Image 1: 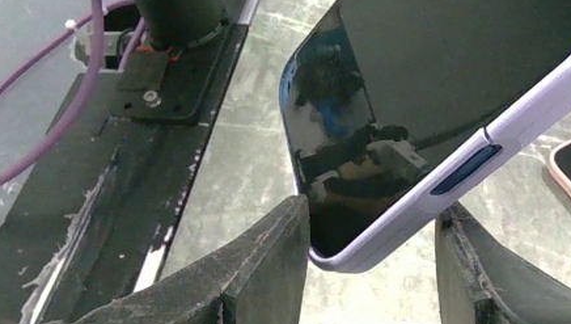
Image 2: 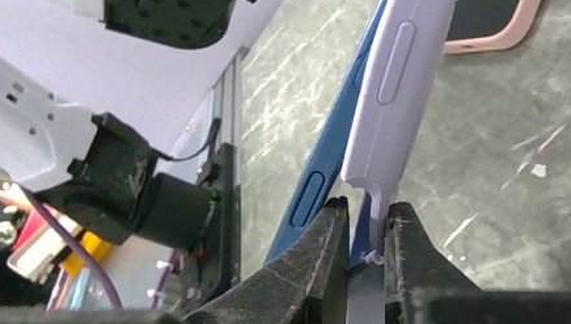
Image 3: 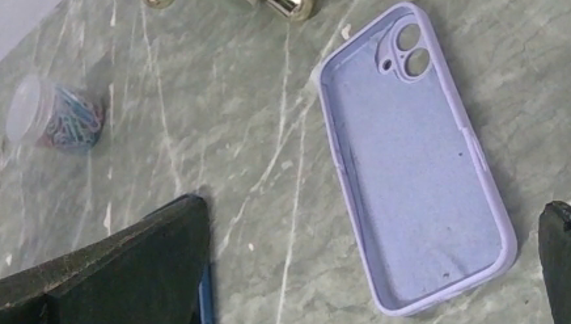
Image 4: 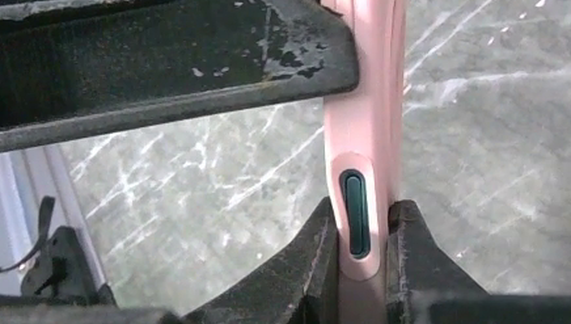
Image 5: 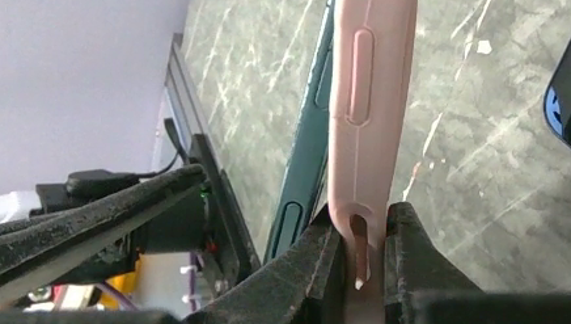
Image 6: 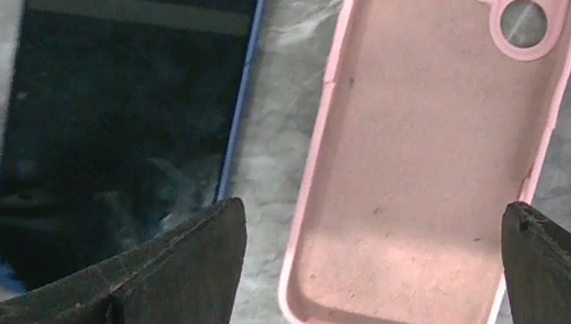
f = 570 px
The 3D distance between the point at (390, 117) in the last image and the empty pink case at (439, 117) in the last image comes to 0.7 inches.
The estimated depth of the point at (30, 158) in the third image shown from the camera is 24.9 inches.
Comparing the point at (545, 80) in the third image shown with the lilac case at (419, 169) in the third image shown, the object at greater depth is the lilac case at (419, 169) in the third image shown.
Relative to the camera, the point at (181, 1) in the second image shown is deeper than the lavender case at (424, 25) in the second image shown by 7.5 inches.
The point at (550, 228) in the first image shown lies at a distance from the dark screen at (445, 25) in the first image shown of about 10.7 inches.
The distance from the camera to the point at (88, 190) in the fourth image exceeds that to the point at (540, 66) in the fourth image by 10.5 inches.
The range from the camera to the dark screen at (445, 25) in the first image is 4.7 inches.
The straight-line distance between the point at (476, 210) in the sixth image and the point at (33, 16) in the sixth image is 6.1 inches.
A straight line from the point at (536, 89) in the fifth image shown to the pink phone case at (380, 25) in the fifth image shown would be 5.0 inches long.
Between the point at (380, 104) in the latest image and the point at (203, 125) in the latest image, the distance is 2.3 inches.
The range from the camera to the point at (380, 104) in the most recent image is 7.5 inches.
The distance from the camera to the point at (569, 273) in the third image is 4.5 inches.
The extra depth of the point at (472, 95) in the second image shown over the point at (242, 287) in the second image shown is 8.1 inches.
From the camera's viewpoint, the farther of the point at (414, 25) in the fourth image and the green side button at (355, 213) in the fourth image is the point at (414, 25) in the fourth image.
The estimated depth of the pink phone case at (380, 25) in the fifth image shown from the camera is 3.7 inches.
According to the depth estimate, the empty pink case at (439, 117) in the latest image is 7.4 inches from the camera.
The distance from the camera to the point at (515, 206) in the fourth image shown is 9.4 inches.
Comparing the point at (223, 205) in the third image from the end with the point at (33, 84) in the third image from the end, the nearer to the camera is the point at (33, 84) in the third image from the end.
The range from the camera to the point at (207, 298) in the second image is 19.2 inches.
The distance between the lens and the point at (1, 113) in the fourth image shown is 4.8 inches.
